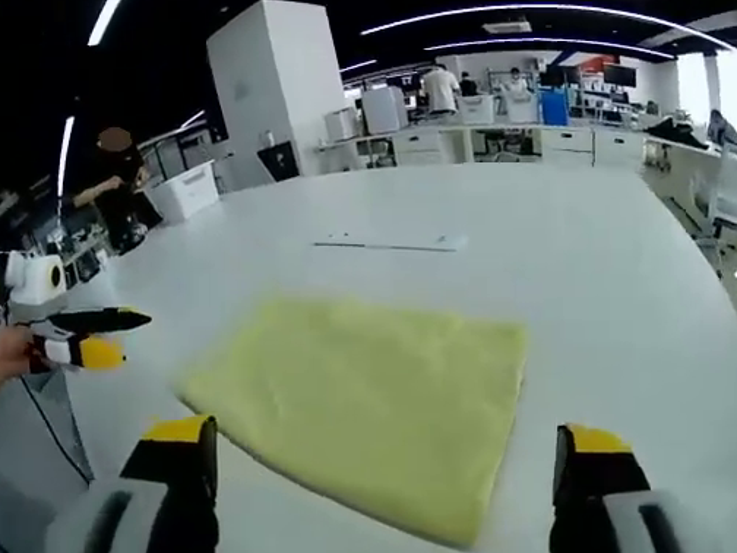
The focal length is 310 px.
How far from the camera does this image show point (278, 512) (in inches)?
7.18

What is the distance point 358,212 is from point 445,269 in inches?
13.75

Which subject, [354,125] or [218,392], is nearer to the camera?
[218,392]

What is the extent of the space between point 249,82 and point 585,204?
10.328 ft

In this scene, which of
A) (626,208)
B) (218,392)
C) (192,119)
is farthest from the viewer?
(192,119)

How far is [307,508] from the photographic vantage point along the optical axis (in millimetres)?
184

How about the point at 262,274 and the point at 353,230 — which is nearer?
the point at 262,274

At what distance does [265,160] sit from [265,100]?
665 mm

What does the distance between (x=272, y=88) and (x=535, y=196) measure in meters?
2.766

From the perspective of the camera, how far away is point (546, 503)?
0.470 feet

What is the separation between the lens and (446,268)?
1.415 ft

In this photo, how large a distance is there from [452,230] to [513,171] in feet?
1.463

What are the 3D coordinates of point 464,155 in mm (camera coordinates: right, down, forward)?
(921, -1179, 2733)

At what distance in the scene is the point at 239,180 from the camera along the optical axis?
211.0 centimetres

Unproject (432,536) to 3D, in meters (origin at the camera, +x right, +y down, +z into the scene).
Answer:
(0.040, 0.175, 0.149)

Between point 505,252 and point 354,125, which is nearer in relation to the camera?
point 505,252

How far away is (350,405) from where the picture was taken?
0.266 m

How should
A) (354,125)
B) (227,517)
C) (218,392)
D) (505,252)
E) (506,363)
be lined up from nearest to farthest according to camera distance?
(227,517) < (506,363) < (218,392) < (505,252) < (354,125)

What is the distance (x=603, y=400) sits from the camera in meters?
0.194

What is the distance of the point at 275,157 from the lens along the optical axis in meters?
2.596

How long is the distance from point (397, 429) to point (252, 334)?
24.5cm

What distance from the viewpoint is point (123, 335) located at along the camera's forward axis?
1.571 feet

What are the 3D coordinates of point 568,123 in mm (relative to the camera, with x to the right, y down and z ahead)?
(1437, -1128, 1696)
